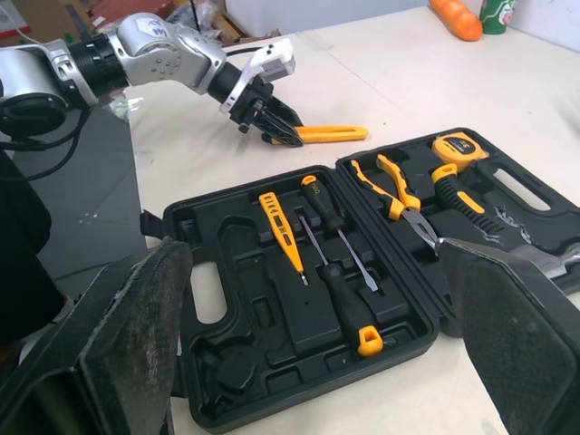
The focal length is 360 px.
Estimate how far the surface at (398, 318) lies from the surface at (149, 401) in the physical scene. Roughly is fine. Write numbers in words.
Two hundred fifty-one millimetres
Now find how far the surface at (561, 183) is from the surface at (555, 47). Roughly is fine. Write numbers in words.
Four hundred twenty-nine millimetres
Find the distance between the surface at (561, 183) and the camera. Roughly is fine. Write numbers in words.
Four hundred six millimetres
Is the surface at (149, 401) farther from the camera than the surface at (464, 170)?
No
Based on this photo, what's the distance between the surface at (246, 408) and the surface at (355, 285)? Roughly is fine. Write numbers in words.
One hundred thirty-two millimetres
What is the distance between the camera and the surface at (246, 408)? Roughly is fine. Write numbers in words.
Two hundred thirty-seven millimetres
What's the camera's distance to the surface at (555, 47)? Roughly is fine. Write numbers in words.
Six hundred sixty-seven millimetres
